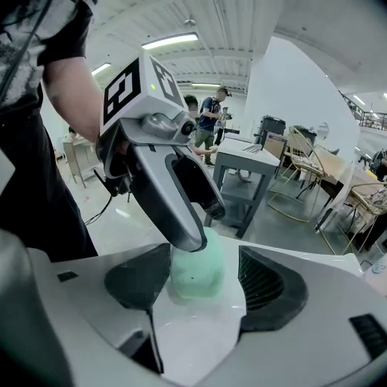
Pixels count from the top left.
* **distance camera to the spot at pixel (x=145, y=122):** 11 centimetres
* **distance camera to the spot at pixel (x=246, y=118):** 201 centimetres
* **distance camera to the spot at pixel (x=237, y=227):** 105 centimetres
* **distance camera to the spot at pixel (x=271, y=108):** 187 centimetres
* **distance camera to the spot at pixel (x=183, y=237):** 10 centimetres
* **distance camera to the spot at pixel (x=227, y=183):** 104 centimetres
